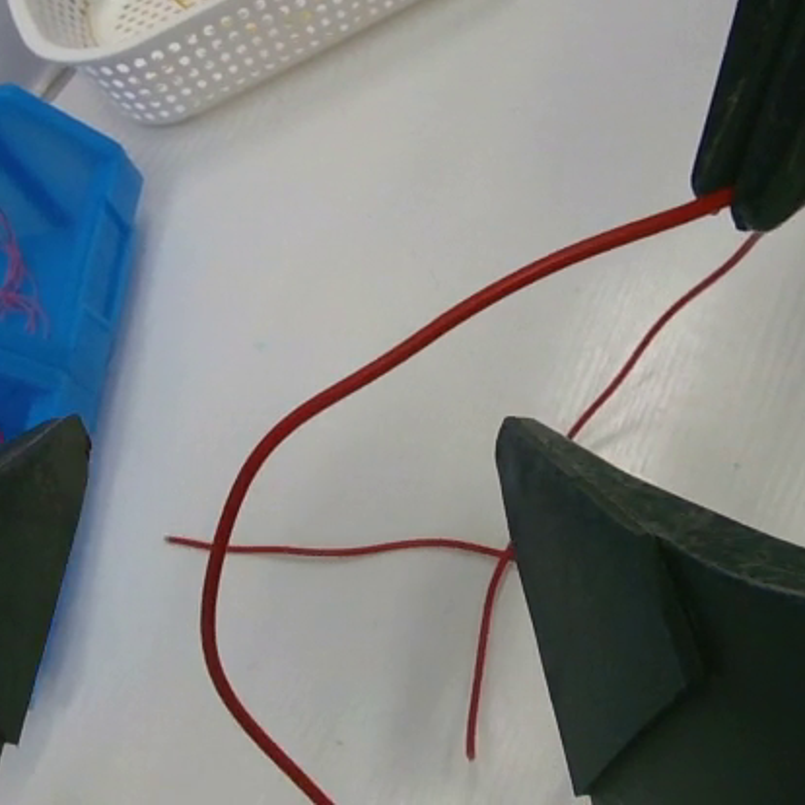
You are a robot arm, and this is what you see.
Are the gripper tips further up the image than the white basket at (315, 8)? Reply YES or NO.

NO.

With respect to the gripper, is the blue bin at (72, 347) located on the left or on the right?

Looks like left.

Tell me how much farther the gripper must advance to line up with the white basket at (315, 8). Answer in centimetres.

That'd be 38.3 cm.

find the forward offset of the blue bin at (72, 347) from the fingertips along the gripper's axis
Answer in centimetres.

That'd be 16.4 cm.

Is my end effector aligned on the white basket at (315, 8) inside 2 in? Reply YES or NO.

NO

